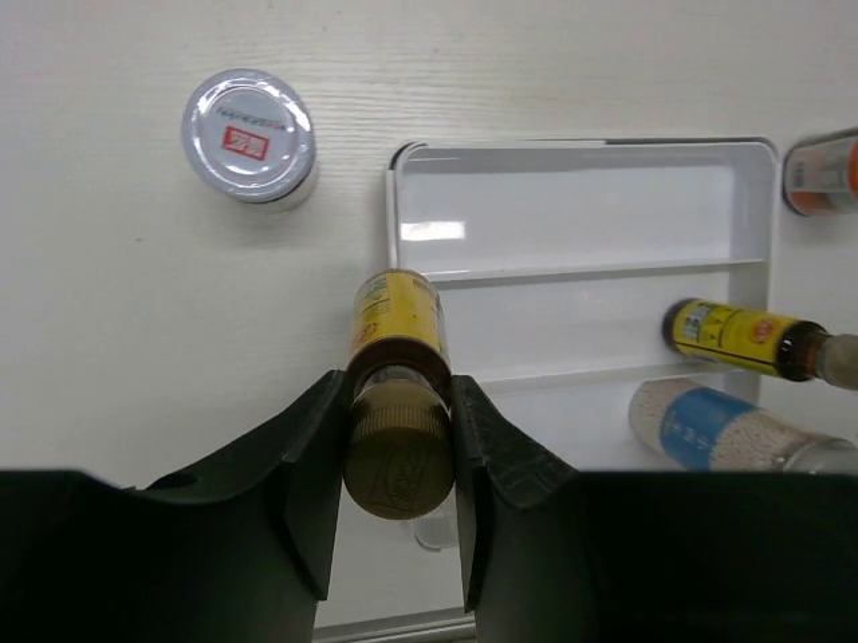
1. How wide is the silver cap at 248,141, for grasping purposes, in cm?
Best guess: 6.0 centimetres.
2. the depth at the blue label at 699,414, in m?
The blue label at 699,414 sits about 0.341 metres away.
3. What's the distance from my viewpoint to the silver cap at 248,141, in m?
I'd say 0.250 metres.
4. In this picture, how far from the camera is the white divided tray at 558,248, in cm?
Estimated at 37.7 centimetres.
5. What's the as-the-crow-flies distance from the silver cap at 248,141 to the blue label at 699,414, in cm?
It's about 31.6 centimetres.
